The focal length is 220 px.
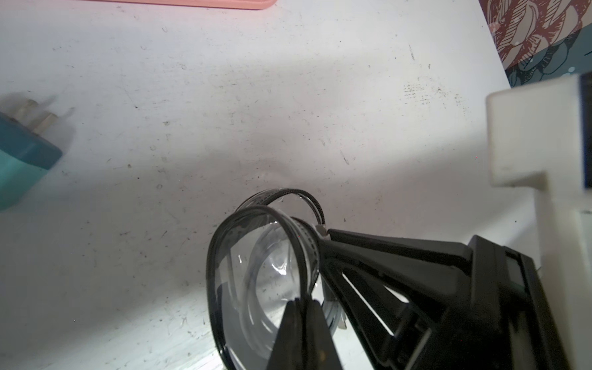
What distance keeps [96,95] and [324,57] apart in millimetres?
211

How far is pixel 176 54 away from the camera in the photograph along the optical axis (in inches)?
7.66

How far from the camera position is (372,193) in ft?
0.797

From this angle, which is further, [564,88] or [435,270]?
[435,270]

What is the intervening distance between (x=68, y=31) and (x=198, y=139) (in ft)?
0.378

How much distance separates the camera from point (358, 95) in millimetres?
259

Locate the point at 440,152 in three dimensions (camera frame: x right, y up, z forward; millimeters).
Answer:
(192, 40, 293)

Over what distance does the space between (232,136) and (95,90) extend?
0.101 metres

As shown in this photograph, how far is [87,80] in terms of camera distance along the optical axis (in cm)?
16.9

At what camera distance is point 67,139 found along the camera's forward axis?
0.523 ft

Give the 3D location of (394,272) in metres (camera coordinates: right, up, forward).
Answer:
(0.045, -0.038, 0.102)

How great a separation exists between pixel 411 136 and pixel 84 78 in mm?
323

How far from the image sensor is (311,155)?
22.5 centimetres

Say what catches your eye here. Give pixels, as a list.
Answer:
- open case (259, 264)

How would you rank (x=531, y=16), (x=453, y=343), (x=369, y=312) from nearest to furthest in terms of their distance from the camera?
1. (x=453, y=343)
2. (x=369, y=312)
3. (x=531, y=16)

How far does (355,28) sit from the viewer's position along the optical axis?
27.5cm

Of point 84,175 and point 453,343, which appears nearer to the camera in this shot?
point 453,343

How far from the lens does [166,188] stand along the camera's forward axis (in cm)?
17.6
